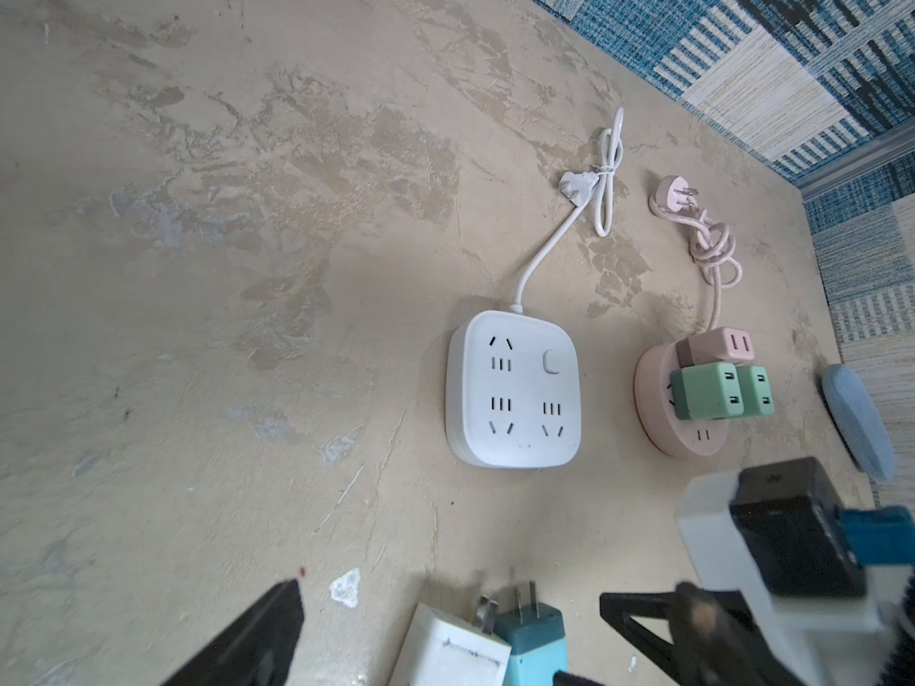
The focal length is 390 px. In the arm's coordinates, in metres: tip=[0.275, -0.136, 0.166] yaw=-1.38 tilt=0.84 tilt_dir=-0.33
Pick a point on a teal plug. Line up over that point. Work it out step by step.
Teal plug: at (529, 626)
Spot straight below the gripper: (350, 490)
Offset right in the picture ~ 0.104 m
Offset up in the picture ~ -0.075 m
Picture right, in the arm's axes = (cos(yaw), sin(yaw)) = (cos(-1.38), sin(-1.38)) = (0.190, -0.982)
Picture up, in the arm's axes = (-sin(yaw), cos(yaw)) = (0.982, 0.190)
Move = offset right * picture right + offset up * picture up = 0.104 * (0.190, -0.982) + (-0.075) * (0.982, 0.190) = (-0.054, -0.116) m
Goal = tip + move = (0.275, -0.136) + (-0.054, -0.116) = (0.221, -0.252) m
Distance to move = sqrt((-0.054)**2 + (-0.116)**2) = 0.128 m
Already lined up (within 0.02 m)? 0.128 >= 0.02, so no
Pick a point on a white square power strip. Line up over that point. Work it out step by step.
White square power strip: at (514, 407)
Spot straight below the gripper: (350, 490)
Offset right in the picture ~ 0.095 m
Offset up in the picture ~ 0.046 m
Picture right, in the arm's axes = (cos(yaw), sin(yaw)) = (cos(-1.38), sin(-1.38)) = (0.190, -0.982)
Picture up, in the arm's axes = (-sin(yaw), cos(yaw)) = (0.982, 0.190)
Move = offset right * picture right + offset up * picture up = 0.095 * (0.190, -0.982) + 0.046 * (0.982, 0.190) = (0.063, -0.085) m
Goal = tip + move = (0.275, -0.136) + (0.063, -0.085) = (0.338, -0.221) m
Distance to move = sqrt(0.063**2 + (-0.085)**2) = 0.106 m
Already lined up (within 0.02 m)? 0.106 >= 0.02, so no
